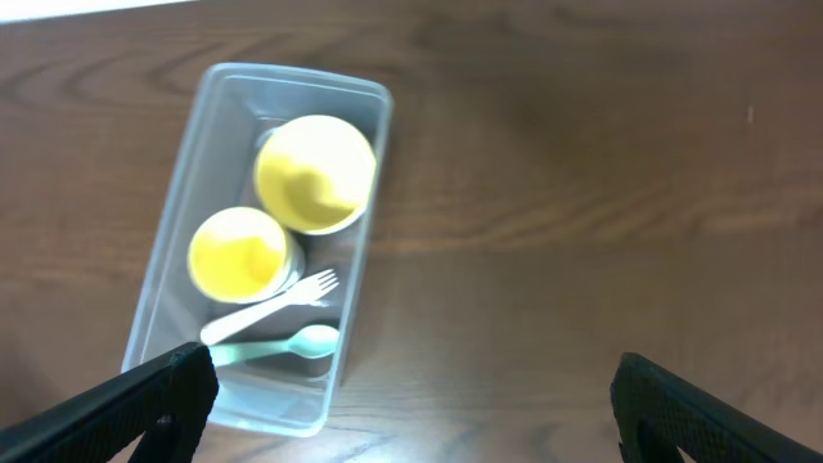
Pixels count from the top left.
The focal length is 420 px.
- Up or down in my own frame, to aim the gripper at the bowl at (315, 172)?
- In gripper coordinates, the vertical direction toward the bowl at (315, 172) is down.
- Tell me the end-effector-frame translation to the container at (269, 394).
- The fingertips will meet the container at (269, 394) after a gripper-frame move of 14.8cm to the left, 27.0cm down and 25.5cm forward.
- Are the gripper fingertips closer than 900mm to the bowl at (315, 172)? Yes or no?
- yes
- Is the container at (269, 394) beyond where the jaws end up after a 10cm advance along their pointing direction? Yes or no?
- yes
